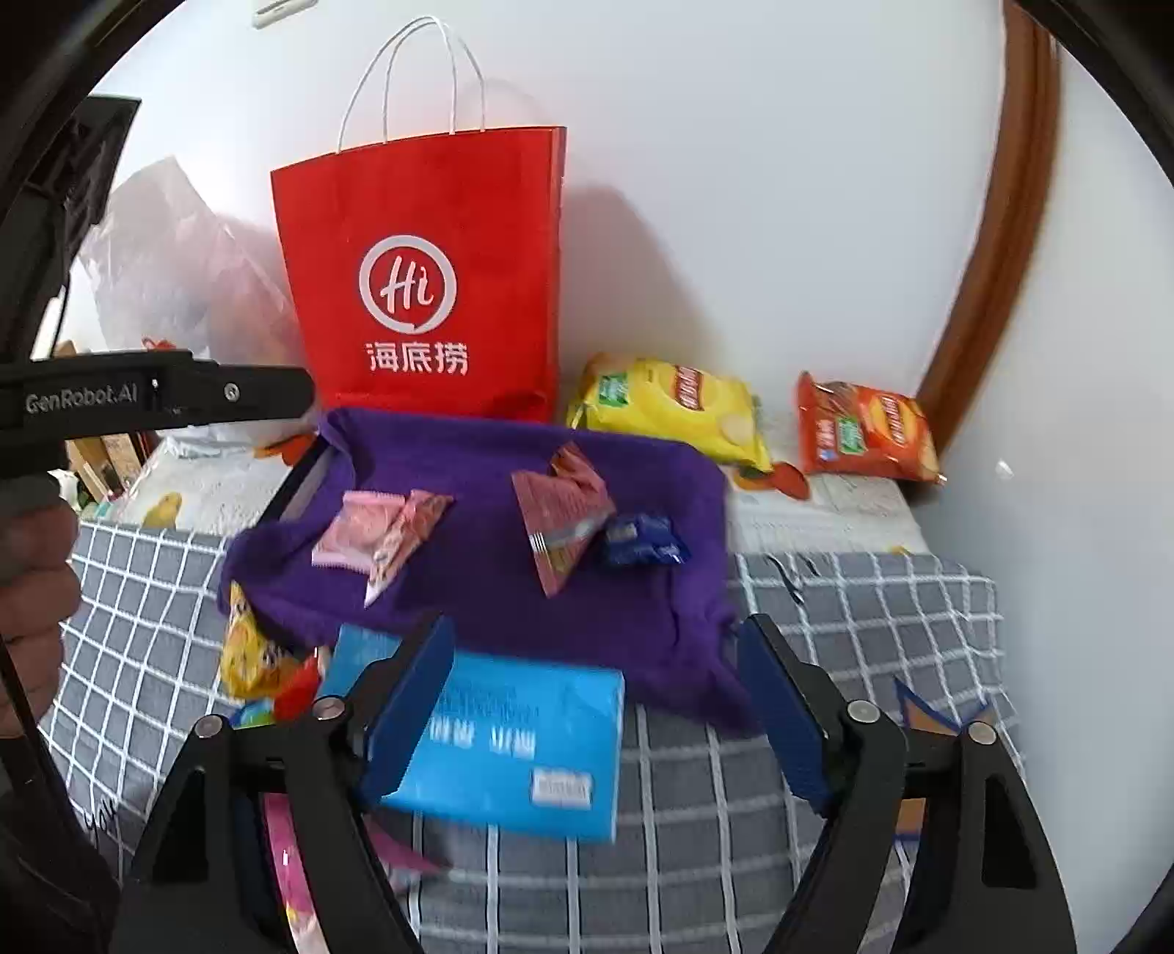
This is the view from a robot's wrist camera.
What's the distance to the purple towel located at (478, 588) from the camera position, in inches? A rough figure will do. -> roughly 12 in
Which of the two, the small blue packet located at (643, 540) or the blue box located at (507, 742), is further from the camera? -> the small blue packet
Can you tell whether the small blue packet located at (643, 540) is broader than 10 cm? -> no
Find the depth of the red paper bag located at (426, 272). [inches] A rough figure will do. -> roughly 11 in
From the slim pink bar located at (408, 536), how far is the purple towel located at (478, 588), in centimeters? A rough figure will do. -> roughly 6 cm
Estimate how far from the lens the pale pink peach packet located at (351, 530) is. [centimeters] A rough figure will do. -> roughly 29 cm
